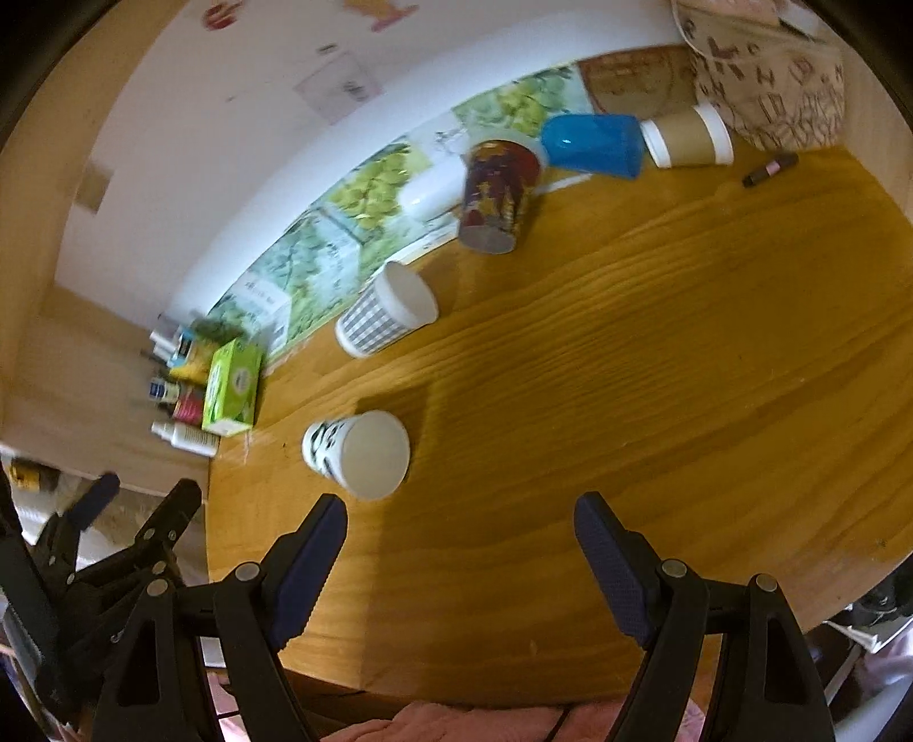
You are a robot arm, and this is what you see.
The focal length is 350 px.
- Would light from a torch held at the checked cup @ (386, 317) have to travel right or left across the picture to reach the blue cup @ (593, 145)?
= right
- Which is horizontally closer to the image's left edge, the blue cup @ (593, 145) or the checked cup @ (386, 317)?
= the checked cup
